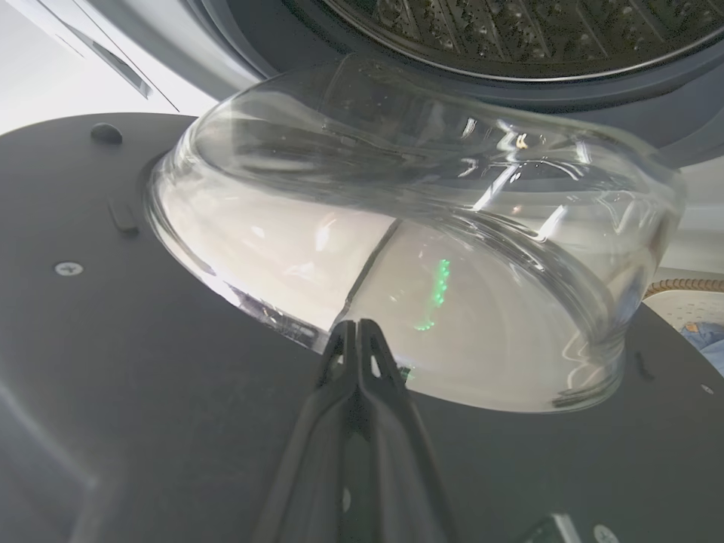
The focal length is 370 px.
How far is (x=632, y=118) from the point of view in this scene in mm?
258

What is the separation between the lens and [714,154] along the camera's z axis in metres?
0.224

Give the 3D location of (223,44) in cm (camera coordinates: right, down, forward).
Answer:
(-9.1, -14.8, 23.6)

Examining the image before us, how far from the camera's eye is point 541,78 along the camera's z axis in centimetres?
31.4

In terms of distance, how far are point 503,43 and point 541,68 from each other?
4.4cm

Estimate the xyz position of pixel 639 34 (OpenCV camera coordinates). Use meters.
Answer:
(0.204, -0.174, 0.271)

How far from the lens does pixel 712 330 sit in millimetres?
407

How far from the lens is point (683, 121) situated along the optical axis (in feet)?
0.721

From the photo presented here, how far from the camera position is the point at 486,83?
330mm

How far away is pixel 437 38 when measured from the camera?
0.334m

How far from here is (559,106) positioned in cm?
28.9

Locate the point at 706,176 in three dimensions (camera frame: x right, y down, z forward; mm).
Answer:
(244, -68, 265)

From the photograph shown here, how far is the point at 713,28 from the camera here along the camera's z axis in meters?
0.220
